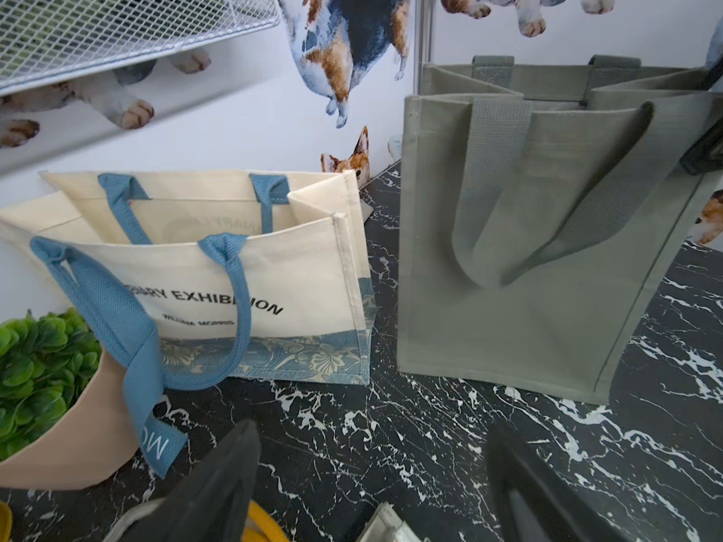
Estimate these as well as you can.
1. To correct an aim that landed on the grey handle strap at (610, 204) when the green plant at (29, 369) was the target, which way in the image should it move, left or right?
left
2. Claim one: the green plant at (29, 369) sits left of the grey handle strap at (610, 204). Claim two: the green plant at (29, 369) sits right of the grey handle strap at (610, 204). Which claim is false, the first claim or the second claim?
the second claim
